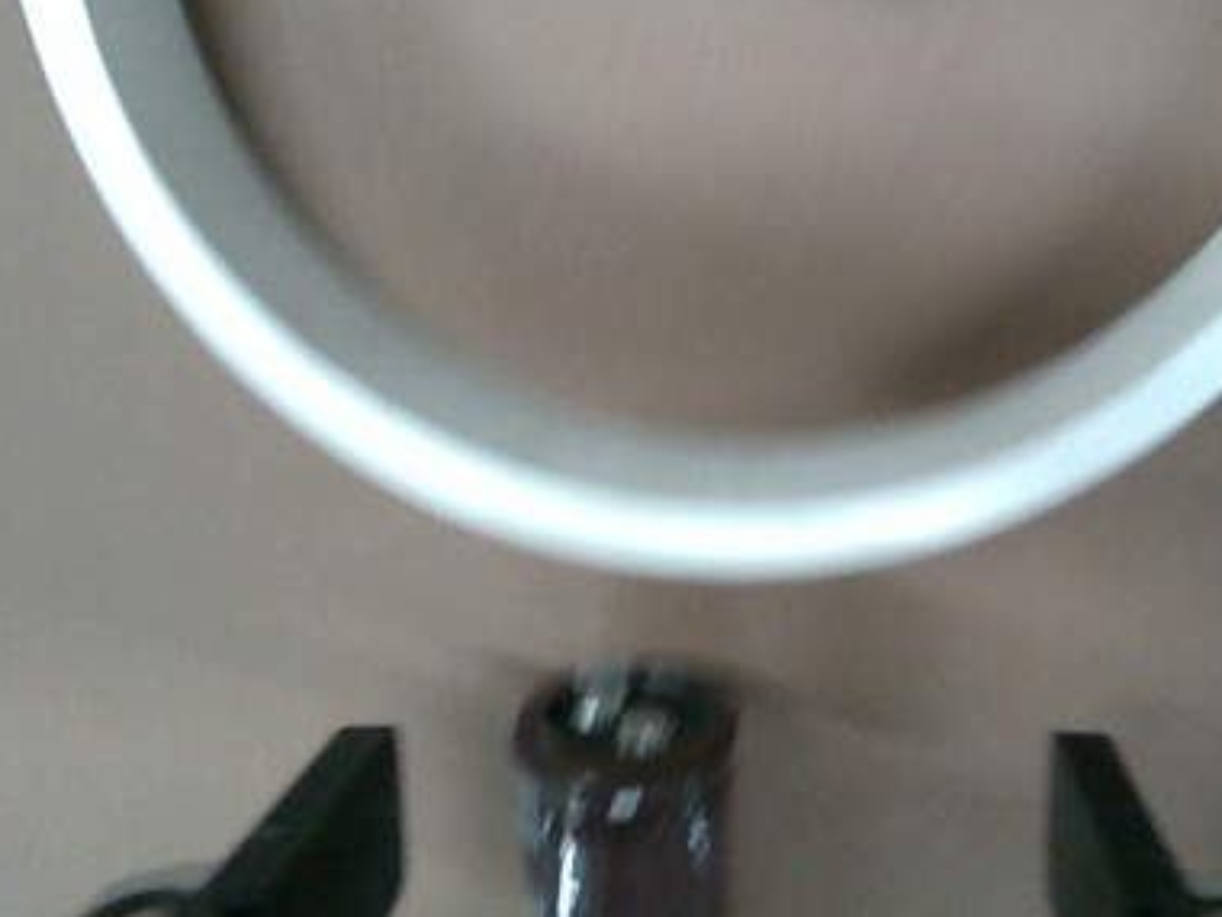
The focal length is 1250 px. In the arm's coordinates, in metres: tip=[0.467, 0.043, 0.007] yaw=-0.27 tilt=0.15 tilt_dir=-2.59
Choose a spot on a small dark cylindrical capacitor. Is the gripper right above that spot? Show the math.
Small dark cylindrical capacitor: at (622, 748)
Where the gripper would land: (723, 813)
Gap right in the picture ≈ -0.011 m
Gap up in the picture ≈ 0.013 m
Picture right, in the arm's axes = (cos(yaw), sin(yaw)) = (cos(-0.27), sin(-0.27)) = (0.964, -0.267)
Picture up, in the arm's axes = (-sin(yaw), cos(yaw)) = (0.267, 0.964)
Move = gap right × picture right + gap up × picture up = -0.011 × (0.964, -0.267) + 0.013 × (0.267, 0.964) = (-0.007, 0.015) m
Goal = tip + move = (0.467, 0.043) + (-0.007, 0.015) = (0.460, 0.058) m
Distance to move = √((-0.007)² + 0.015²) = 0.017 m
Lined up (within 0.02 m)? 0.017 < 0.02, so yes
